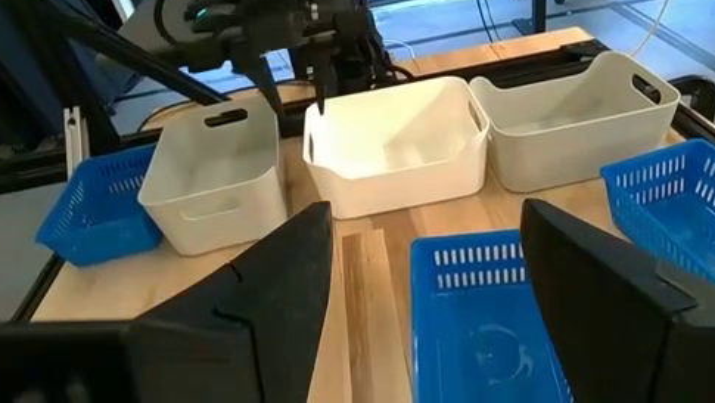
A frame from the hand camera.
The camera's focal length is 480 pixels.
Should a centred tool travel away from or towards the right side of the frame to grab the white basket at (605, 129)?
Towards.
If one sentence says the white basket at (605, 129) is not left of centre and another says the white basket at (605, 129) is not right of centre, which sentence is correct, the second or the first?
The first.
